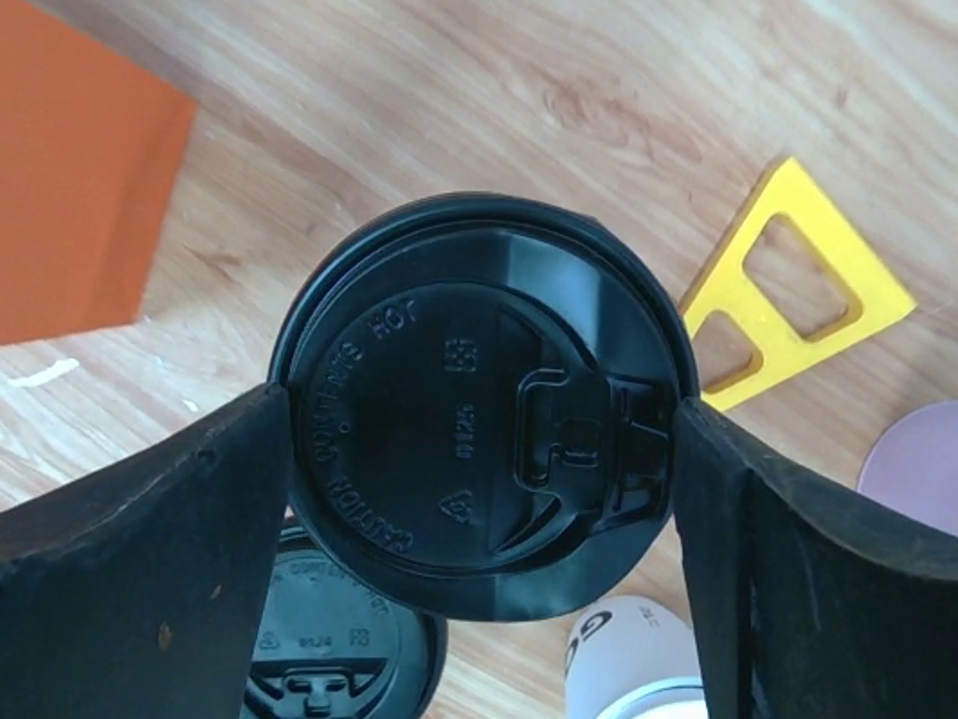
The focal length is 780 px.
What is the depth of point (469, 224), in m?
0.154
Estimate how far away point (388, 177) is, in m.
0.373
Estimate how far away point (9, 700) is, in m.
0.066
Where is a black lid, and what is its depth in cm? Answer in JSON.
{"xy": [483, 364], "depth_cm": 14.8}
